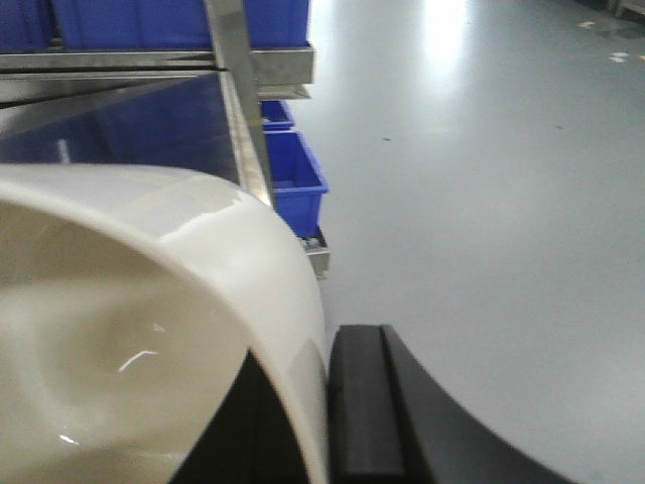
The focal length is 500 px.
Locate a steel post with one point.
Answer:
[243, 101]

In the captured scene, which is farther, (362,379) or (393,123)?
(393,123)

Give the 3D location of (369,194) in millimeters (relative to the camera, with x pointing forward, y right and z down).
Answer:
(1855, 182, -111)

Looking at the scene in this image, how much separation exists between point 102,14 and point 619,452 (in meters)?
1.307

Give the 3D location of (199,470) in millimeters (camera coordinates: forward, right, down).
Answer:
(70, -17, 35)

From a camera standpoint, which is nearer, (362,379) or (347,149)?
(362,379)

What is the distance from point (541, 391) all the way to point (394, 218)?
739 mm

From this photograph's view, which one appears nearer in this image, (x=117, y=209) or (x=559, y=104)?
(x=117, y=209)

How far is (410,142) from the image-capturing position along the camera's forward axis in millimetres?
2109

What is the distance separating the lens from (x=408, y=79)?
2577mm

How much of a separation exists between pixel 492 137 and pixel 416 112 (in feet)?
1.254

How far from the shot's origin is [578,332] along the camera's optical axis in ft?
4.281

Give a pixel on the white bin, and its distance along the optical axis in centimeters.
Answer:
[152, 334], 16.9 centimeters

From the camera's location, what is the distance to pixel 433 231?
5.456ft

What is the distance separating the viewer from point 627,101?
7.325 ft

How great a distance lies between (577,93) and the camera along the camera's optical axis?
7.639 ft

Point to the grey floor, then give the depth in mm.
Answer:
[484,202], 1757 mm

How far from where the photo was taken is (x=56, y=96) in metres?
0.772

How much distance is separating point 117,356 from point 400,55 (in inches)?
113.53

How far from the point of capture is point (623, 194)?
1.727 metres
